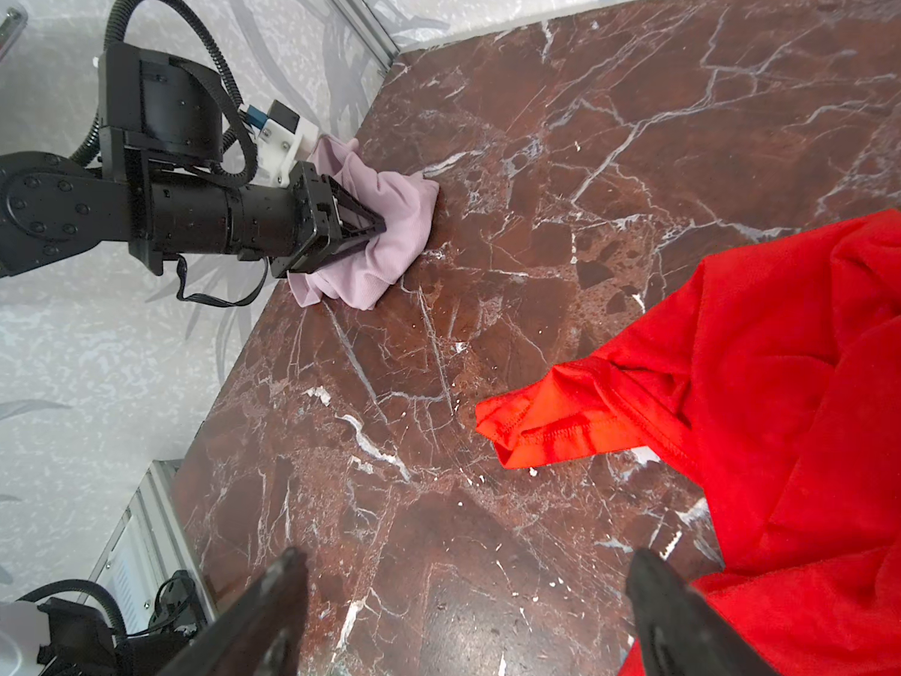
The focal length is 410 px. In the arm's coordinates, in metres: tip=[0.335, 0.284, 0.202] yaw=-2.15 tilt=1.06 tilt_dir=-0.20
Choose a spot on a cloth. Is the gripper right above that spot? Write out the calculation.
Cloth: at (835, 380)
Where the gripper would land: (640, 560)
Offset right in the picture ≈ 0.109 m
Offset up in the picture ≈ 0.070 m
Picture right, in the arm's axes = (cos(yaw), sin(yaw)) = (cos(-2.15), sin(-2.15)) = (-0.547, -0.837)
Picture up, in the arm's axes = (-sin(yaw), cos(yaw)) = (0.837, -0.547)
Move = offset right * picture right + offset up * picture up = 0.109 * (-0.547, -0.837) + 0.070 * (0.837, -0.547) = (-0.001, -0.130) m
Target = tip + move = (0.335, 0.284) + (-0.001, -0.130) = (0.334, 0.154) m
Distance to move = sqrt((-0.001)^2 + (-0.130)^2) = 0.130 m
Lined up (within 0.02 m)? 0.130 >= 0.02, so no
